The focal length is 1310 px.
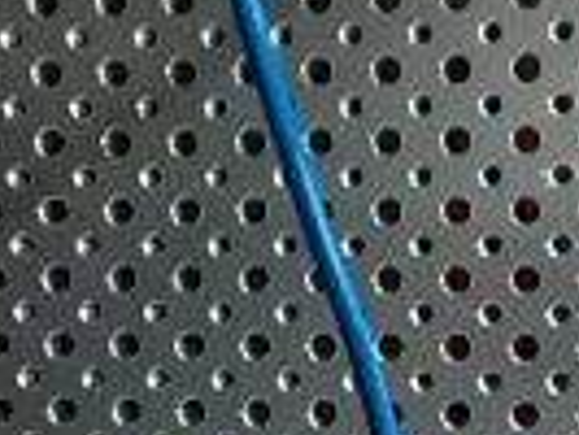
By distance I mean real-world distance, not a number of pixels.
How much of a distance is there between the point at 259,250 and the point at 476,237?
0.064 m

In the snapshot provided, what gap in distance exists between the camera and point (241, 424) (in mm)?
392

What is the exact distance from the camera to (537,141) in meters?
0.385

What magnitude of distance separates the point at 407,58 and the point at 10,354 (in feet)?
0.487

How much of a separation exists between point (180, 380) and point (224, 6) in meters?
0.110

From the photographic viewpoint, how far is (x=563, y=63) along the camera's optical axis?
0.371 m

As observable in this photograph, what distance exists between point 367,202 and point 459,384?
6.0 cm

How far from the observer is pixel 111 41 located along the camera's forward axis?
0.396m

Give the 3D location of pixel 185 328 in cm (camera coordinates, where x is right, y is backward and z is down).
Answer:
(-3.1, -39.4, 3.3)

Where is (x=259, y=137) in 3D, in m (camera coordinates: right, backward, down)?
(-0.009, -0.390, -0.023)

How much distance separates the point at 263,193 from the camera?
388 millimetres

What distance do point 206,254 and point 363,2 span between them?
3.39 inches

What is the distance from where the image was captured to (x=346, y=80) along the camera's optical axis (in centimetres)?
38.4

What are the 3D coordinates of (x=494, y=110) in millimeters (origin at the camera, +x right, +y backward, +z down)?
(60, -384, -31)

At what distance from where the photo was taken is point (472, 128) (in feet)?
1.236

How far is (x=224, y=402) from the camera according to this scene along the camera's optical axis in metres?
0.393

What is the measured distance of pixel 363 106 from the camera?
0.383 m
